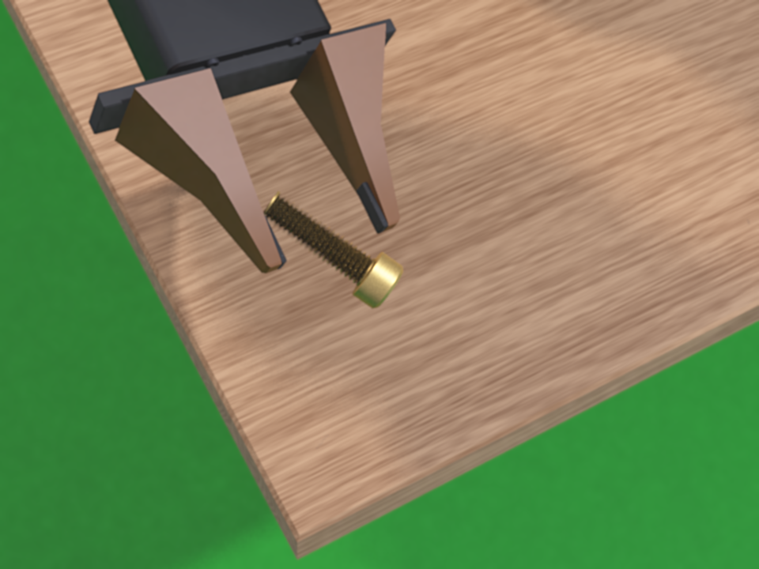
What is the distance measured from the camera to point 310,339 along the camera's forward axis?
22.01 inches

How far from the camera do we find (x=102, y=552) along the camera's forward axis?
1337mm

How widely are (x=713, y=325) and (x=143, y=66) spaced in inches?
11.52

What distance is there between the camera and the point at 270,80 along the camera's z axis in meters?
0.455

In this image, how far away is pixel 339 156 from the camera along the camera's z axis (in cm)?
45.8

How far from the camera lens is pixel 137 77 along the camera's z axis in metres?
0.623

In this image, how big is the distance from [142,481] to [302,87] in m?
0.987

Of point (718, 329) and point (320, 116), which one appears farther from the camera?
point (718, 329)

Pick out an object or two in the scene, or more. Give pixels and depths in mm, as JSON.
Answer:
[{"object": "bolt", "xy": [338, 252], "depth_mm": 432}]

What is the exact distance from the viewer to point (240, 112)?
2.024ft

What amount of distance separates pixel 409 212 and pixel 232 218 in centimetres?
18.4

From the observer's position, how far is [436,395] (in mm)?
549

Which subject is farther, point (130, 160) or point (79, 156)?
point (79, 156)

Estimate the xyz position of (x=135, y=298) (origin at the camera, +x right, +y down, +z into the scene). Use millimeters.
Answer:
(-294, 17, 1486)

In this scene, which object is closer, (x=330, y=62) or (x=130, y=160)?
(x=330, y=62)

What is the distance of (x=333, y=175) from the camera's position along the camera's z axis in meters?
0.602

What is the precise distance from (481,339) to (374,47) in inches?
6.54

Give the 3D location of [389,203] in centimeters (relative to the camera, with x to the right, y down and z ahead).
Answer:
(0.4, -2.9, 44.5)
